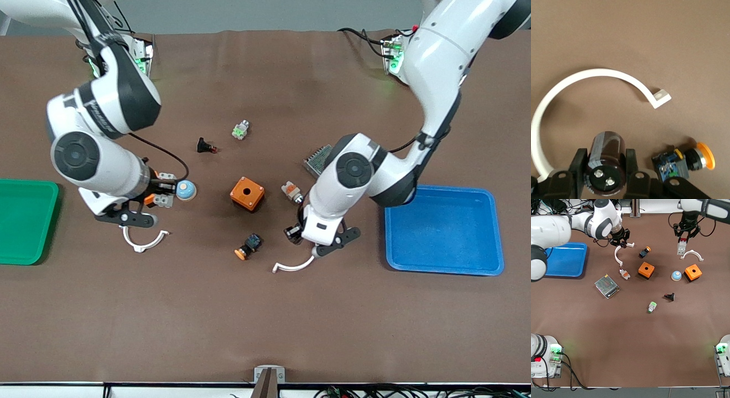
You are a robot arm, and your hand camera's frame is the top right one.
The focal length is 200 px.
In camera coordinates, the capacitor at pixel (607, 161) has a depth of 13 centimeters.
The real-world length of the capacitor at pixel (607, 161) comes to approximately 5 centimeters.
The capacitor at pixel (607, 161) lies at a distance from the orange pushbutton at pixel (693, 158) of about 17 centimeters.
